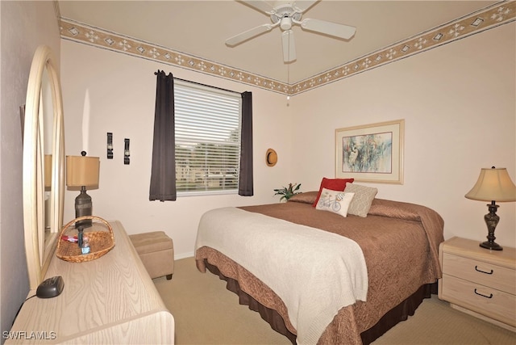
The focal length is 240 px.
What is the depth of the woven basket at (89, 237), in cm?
148.7
